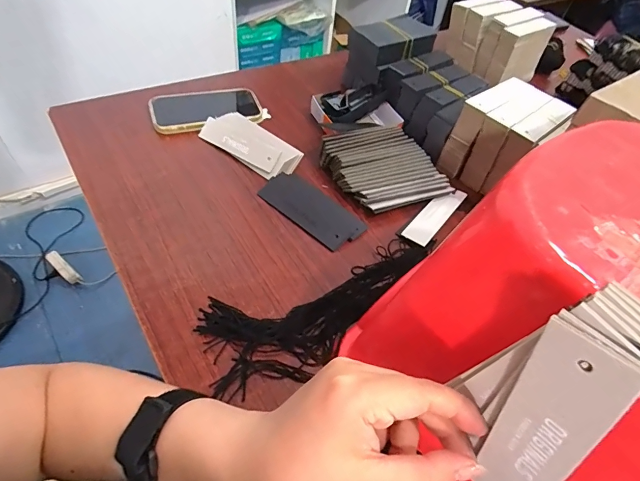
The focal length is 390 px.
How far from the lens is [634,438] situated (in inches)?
6.31

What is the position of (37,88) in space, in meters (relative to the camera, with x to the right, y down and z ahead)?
(-0.867, -0.466, 1.185)

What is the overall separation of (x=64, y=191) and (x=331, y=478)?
5.239ft

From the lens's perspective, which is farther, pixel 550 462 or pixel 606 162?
pixel 606 162

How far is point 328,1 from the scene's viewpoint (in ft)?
4.982

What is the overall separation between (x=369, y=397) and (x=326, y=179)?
378 millimetres

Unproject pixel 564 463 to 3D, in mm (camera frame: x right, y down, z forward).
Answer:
(99, 90, 156)

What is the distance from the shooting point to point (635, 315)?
13.9 centimetres

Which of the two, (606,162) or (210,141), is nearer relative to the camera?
(606,162)

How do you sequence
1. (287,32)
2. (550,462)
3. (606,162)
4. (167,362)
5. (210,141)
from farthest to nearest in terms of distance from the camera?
(287,32)
(210,141)
(167,362)
(606,162)
(550,462)

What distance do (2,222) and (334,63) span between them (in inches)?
54.03

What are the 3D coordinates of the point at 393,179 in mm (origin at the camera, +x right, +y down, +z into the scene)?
(96, -80, 506)

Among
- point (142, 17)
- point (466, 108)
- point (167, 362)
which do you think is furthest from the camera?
point (142, 17)

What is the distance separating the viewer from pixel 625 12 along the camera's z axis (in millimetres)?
1769

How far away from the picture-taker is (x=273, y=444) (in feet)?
0.597

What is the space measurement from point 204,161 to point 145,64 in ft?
3.409

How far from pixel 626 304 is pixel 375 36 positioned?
556 millimetres

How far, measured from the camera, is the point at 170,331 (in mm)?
361

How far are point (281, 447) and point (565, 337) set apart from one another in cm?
12.9

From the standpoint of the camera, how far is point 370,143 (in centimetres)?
52.5

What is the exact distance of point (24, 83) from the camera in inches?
45.67

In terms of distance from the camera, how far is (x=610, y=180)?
0.710 feet

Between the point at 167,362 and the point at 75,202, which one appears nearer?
the point at 167,362
